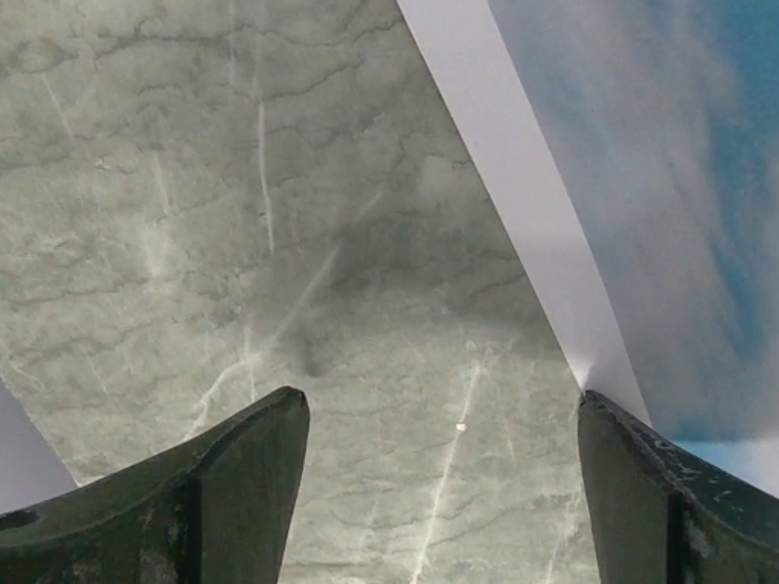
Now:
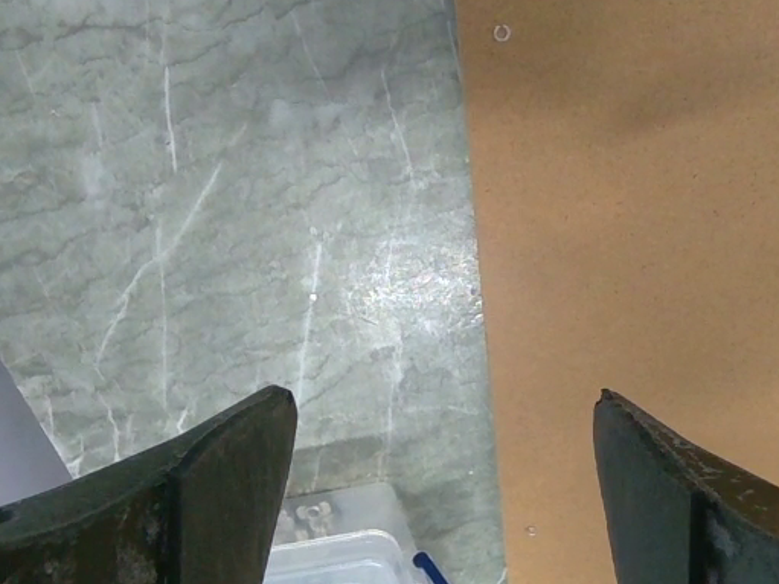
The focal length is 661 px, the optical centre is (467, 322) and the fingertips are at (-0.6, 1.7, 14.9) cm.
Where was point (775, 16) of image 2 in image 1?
out of view
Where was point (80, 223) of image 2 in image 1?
[142, 310]
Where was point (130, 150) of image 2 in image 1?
[208, 220]
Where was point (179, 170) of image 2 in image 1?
[277, 251]
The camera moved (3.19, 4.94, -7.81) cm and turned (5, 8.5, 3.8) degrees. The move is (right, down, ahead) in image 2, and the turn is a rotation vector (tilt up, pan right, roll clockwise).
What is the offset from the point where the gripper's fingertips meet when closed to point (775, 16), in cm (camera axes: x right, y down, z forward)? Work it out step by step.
In image 1: out of view, so can't triangulate
Depth by eye ≈ 19.1 cm
Right of the camera ≈ 9.0 cm
Down from the camera ≈ -9.0 cm
Offset = (right, down, depth) − fingertips = (9.0, -9.0, 19.1) − (-0.6, 1.7, 14.9) = (9.6, -10.7, 4.2) cm
Would closing now pinch that exact spot? no
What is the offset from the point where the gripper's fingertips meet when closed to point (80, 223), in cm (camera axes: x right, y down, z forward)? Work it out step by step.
In image 1: (142, 310)
Lens distortion: small
With the camera's turn undone = (142, 310) rotated by (-5, -8.5, -3.8) degrees = (10, 397)
Disparity in y = 397 − 223 = 174 px
Pixels from centre = 397 − 322 = 75 px
Depth = (focal length × move down − pixels from centre × move ahead) ÷ disparity = (661 × 4.94 − 75 × (-7.81)) ÷ 174 = (3265.34 − (-585.75)) ÷ 174 = 3851.09 ÷ 174 = 22.1 cm
Right of the camera ≈ -13.1 cm
Down from the camera ≈ -3.4 cm
Offset = (right, down, depth) − fingertips = (-13.1, -3.4, 22.1) − (-0.6, 1.7, 14.9) = (-12.5, -5.1, 7.2) cm
Would closing now pinch that exact spot? no
